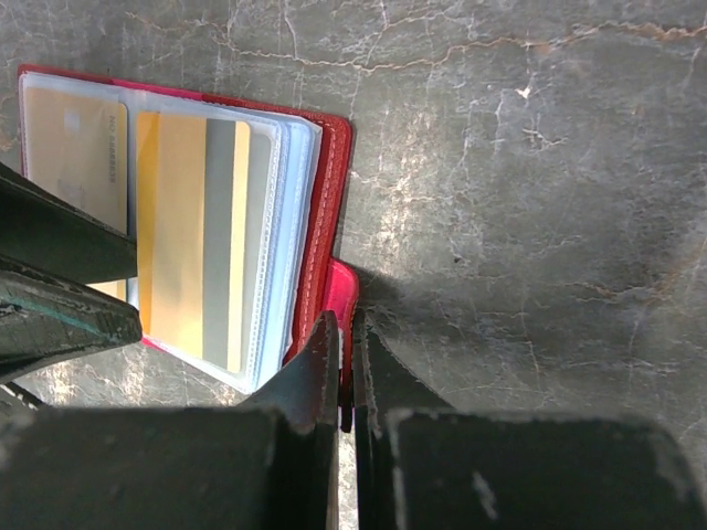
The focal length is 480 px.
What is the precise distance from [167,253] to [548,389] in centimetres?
13.4

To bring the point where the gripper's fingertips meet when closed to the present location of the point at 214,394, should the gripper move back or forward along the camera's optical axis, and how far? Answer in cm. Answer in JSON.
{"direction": "forward", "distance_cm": 4.3}

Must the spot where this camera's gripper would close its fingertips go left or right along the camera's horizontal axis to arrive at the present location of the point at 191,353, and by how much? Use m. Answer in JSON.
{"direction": "left", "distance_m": 0.059}

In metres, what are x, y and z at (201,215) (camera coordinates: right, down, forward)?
(-0.051, -0.017, 0.162)

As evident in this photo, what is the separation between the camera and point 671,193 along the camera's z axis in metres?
0.109

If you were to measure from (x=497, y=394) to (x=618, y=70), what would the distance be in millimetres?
89

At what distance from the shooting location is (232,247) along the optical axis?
0.158m

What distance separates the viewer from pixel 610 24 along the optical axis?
0.354 ft

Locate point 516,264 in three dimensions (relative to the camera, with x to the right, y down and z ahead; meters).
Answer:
(0.044, 0.000, 0.128)

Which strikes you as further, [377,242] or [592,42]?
[377,242]

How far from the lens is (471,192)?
0.130 metres

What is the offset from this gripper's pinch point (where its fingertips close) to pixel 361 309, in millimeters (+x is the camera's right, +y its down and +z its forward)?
(4, -3, 3)

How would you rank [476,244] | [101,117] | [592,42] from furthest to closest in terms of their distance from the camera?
[101,117] → [476,244] → [592,42]

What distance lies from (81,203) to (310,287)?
0.358 feet

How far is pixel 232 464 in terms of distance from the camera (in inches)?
1.26

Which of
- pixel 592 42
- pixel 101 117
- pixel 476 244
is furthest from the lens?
pixel 101 117

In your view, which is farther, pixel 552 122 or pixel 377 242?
pixel 377 242

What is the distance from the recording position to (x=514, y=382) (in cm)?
13.4

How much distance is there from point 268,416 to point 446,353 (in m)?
0.113

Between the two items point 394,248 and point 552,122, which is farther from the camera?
point 394,248

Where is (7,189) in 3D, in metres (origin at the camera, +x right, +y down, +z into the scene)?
(-0.114, -0.025, 0.156)

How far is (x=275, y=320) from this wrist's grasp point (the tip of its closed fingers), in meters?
0.025

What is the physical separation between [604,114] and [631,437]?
10.0cm

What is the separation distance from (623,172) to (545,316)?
0.041 meters

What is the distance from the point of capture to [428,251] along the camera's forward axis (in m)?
0.138

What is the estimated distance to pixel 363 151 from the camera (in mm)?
142

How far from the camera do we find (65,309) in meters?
0.141
